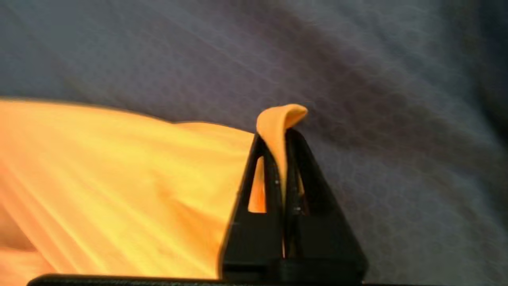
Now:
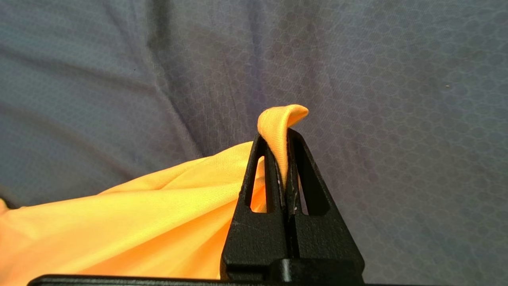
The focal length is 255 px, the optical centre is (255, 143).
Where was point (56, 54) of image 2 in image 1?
out of view
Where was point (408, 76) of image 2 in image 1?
out of view
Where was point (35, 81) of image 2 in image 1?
out of view
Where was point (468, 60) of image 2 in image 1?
out of view
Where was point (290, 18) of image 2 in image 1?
out of view
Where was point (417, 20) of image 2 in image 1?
out of view
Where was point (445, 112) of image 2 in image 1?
out of view
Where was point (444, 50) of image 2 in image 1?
out of view
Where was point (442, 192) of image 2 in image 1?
out of view
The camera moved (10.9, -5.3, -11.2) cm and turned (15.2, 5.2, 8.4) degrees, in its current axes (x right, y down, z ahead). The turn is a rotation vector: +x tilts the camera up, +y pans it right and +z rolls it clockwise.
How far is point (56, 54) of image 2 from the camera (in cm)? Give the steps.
Match in image 1: out of view, so can't triangulate
Depth ≈ 25.5 cm
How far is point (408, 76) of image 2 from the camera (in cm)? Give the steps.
Match in image 1: out of view, so can't triangulate
Depth ≈ 16.1 cm
